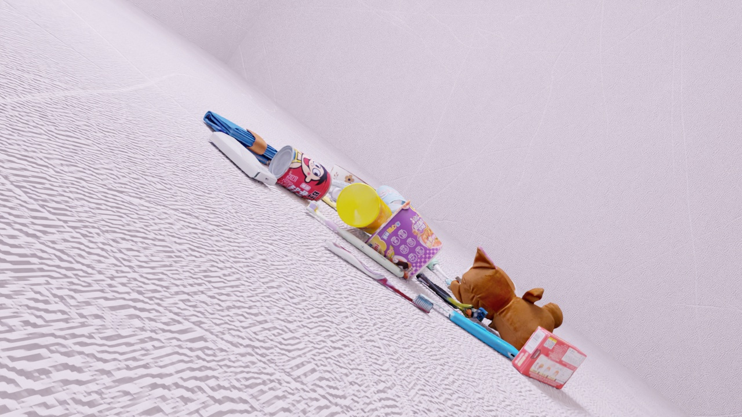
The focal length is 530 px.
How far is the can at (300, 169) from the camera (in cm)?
90.8
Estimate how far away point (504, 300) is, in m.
0.899
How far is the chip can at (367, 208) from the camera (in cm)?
94.4
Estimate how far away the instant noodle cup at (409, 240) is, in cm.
88.9
